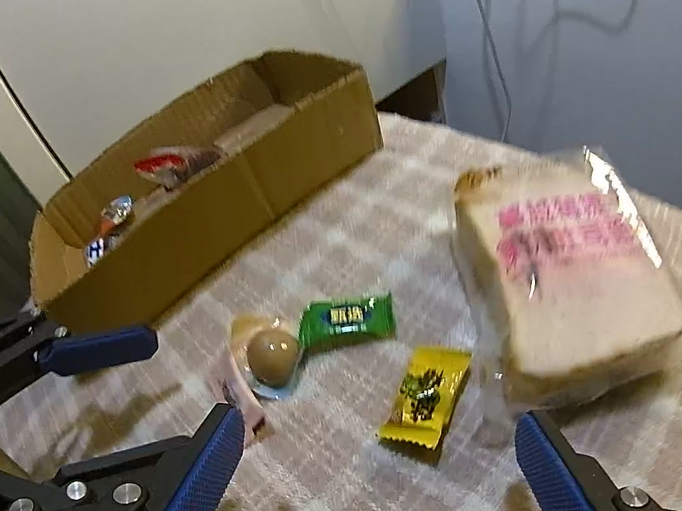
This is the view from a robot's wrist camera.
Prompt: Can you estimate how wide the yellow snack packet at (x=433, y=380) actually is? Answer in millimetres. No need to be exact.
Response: about 24 mm

